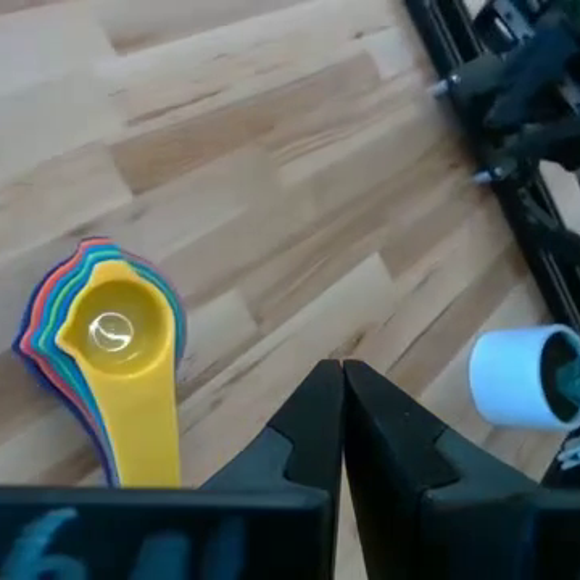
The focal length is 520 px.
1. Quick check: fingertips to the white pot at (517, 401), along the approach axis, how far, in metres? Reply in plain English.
In the gripper's forward direction, the gap from the tips to the white pot at (517, 401) measures 0.329 metres.
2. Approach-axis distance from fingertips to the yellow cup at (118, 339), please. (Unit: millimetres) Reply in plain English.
The gripper's remaining advance to be level with the yellow cup at (118, 339) is 150 millimetres.
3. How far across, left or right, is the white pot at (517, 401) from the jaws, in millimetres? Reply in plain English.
The horizontal offset in the image from the tool tip to the white pot at (517, 401) is 195 millimetres to the right.
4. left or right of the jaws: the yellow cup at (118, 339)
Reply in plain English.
Relative to the end effector, the yellow cup at (118, 339) falls on the left.
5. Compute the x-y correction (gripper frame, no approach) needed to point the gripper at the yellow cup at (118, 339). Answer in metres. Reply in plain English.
Aligning the claw with the yellow cup at (118, 339) in the end effector's frame takes 0.104 metres to the left and 0.059 metres down.
